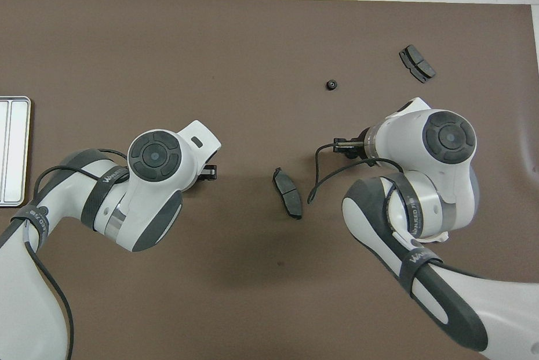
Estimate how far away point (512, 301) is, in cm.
40.1
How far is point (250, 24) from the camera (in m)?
0.93
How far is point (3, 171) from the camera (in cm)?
86.0
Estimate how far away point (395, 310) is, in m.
0.84
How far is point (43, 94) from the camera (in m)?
0.89
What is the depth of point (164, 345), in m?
0.82
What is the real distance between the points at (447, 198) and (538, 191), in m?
0.51
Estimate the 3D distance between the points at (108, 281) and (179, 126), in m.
0.37
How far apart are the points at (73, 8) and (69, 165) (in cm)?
52.2
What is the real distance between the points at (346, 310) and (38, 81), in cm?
83.9
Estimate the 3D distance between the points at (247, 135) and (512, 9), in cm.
69.5
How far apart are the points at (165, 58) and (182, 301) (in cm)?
53.6
